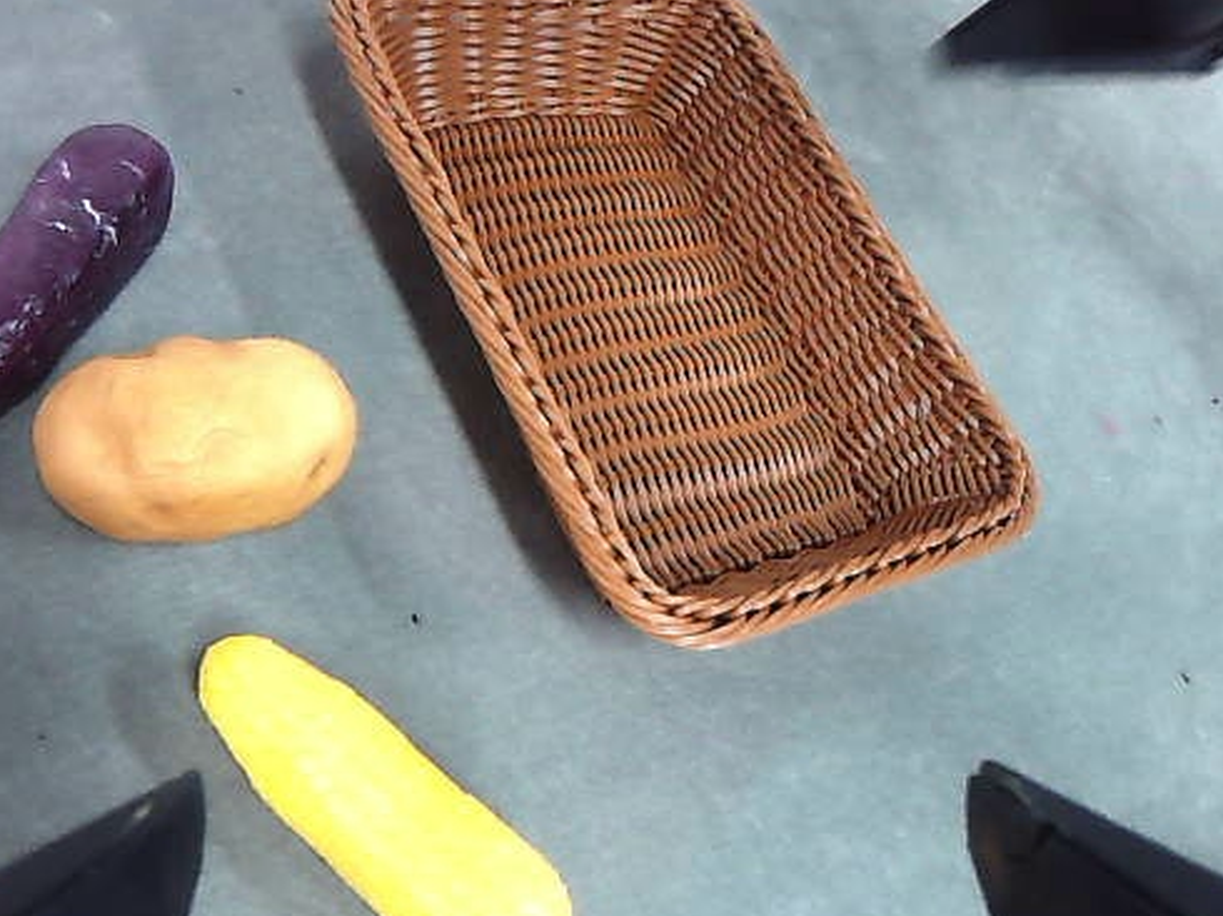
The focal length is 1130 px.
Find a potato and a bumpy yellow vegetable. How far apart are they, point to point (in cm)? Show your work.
Potato: pixel (195, 435), depth ~ 33.0 cm
Bumpy yellow vegetable: pixel (385, 812), depth ~ 31.5 cm
Difference across the image ~ 12.1 cm
Depth difference = 33.0 - 31.5 = 1.5 cm
Straight-line distance = sqrt(difference across the image**2 + depth difference**2) = sqrt(12.1**2 + 1.5**2) = 12.2 cm
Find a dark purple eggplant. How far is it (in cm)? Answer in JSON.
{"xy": [1, 308], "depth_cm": 35.0}
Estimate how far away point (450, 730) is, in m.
0.376
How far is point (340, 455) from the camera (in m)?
0.361
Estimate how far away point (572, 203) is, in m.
0.498
